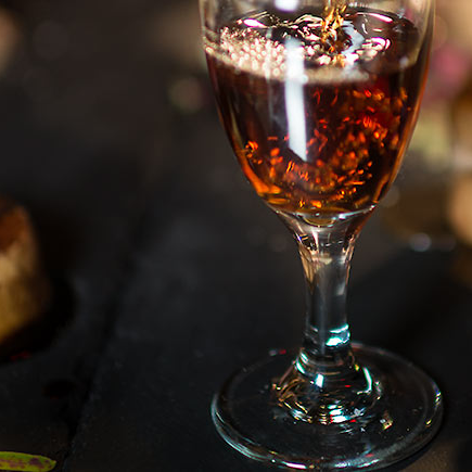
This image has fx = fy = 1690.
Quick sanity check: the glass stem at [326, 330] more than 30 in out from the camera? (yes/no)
No
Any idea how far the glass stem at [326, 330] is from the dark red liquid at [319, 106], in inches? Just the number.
2.5
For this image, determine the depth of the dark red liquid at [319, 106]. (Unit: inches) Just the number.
15.2
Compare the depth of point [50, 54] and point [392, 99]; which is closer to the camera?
point [392, 99]
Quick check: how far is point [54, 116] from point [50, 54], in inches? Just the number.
2.6
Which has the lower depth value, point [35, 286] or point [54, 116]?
point [35, 286]
